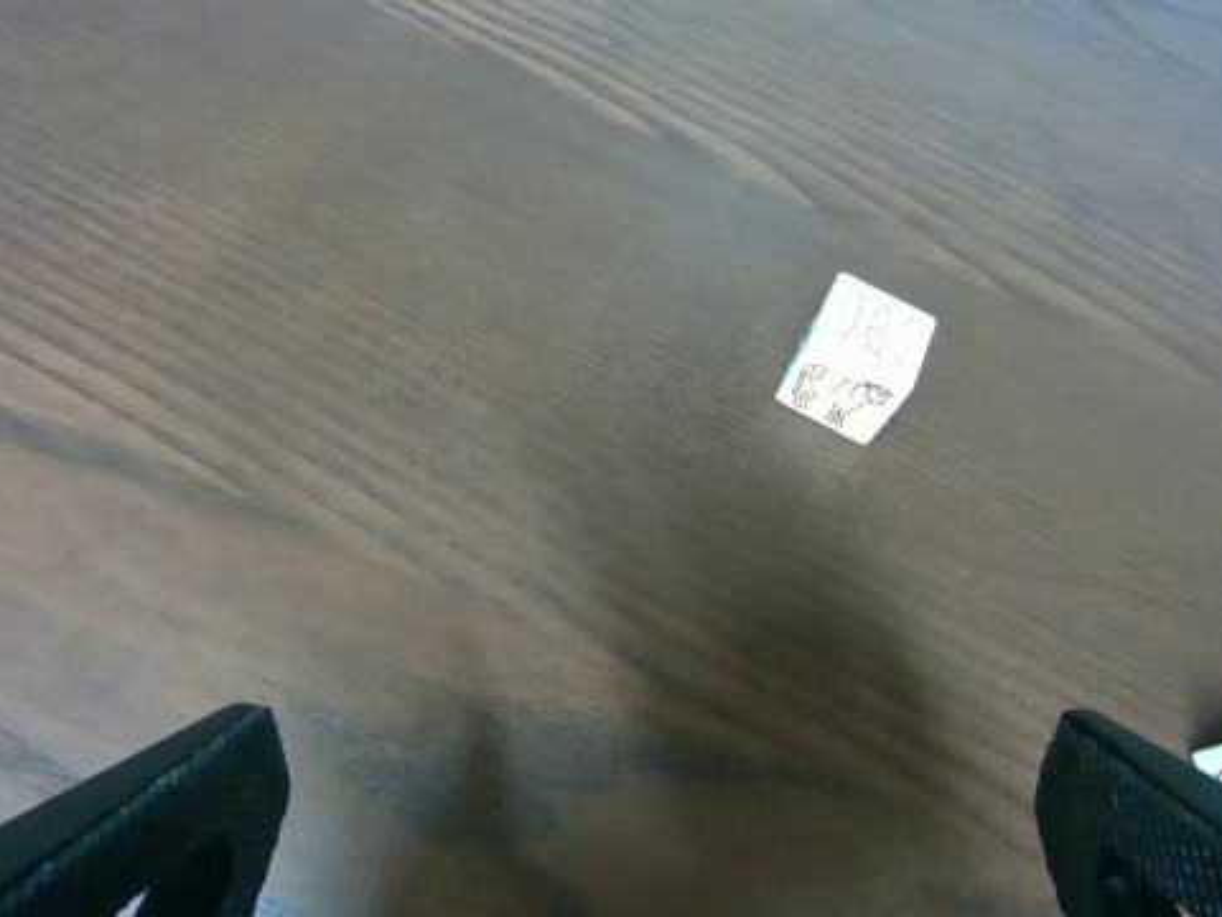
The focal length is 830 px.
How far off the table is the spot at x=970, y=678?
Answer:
about 0.0 in
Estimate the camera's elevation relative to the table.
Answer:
about 7.4 in
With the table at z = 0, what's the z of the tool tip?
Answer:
about 3.6 in
